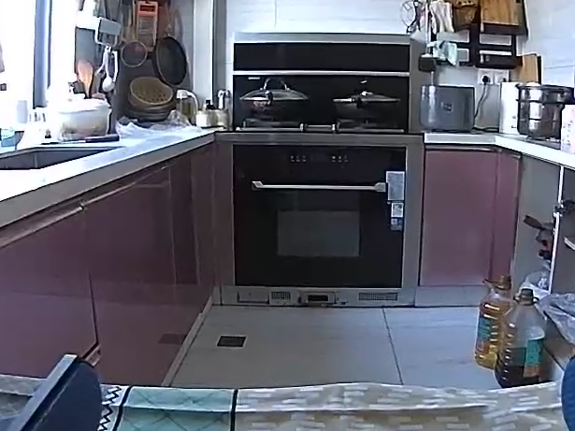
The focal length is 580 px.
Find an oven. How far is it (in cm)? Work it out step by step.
Position in the image: (323, 221)
Edge pixels: (229, 217), (419, 219)
Size in the image = √((419 − 229)² + (219 − 217)²) = 190 px
Real size ≈ 83.0 cm
Depth = focal length × real size / size in the image = 580 × 83.0 / 190 = 253.4 cm
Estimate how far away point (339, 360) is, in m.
2.068
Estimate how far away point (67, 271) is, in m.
1.006
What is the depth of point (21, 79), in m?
2.064
